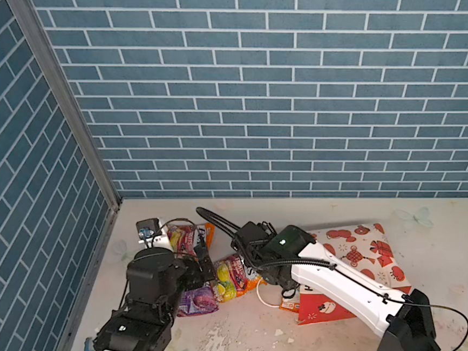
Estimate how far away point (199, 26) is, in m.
0.890
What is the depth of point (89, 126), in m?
1.085
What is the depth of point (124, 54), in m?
0.935
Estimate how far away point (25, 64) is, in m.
0.879
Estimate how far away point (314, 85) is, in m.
0.992
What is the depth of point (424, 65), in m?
0.955
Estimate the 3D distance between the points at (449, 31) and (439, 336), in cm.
70.8
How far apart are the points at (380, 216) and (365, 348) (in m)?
0.447
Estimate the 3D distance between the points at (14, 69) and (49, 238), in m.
0.372
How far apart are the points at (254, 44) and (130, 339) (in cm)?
70.7
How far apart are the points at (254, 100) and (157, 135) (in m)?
0.302
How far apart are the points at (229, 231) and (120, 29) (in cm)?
55.3
